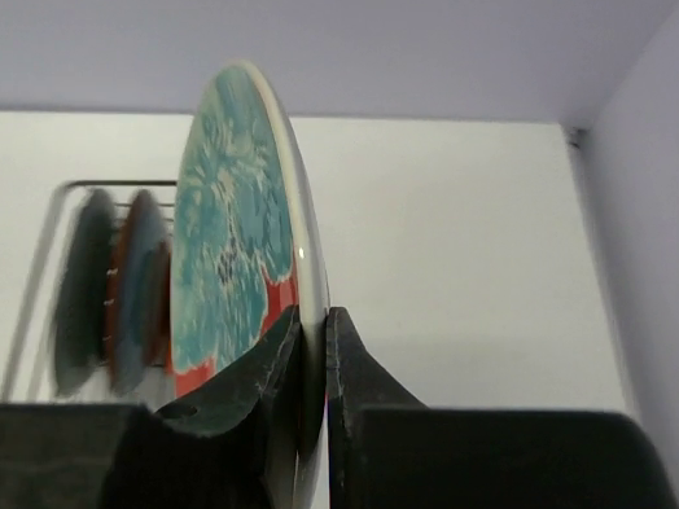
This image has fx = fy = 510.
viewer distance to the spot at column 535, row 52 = 652 millimetres
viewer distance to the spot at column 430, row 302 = 648 millimetres
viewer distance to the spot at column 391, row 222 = 697 millimetres
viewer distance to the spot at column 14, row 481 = 31 millimetres
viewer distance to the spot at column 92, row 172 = 717 millimetres
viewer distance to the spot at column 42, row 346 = 607 millimetres
